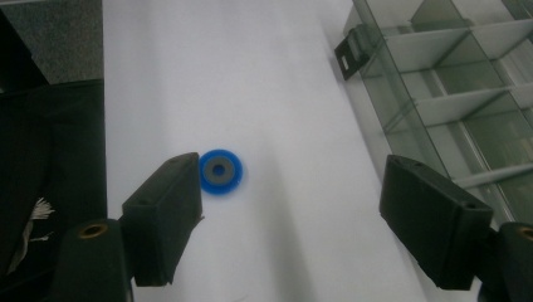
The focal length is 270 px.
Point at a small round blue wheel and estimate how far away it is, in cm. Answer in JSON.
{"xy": [220, 166], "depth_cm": 17.5}
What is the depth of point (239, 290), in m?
0.152
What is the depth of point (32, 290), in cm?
17.7
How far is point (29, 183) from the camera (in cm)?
19.8
